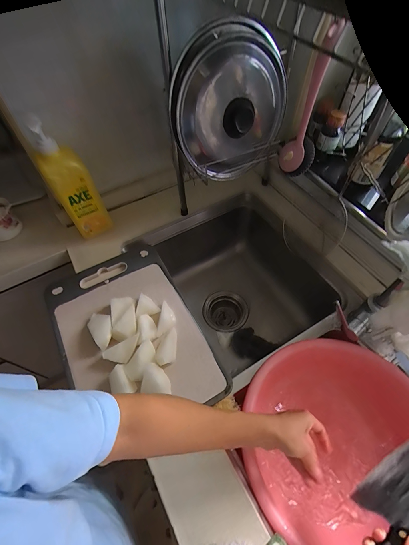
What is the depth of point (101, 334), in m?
0.504
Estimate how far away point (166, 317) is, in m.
0.524
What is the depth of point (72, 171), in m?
0.551
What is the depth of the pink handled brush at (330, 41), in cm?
52.2
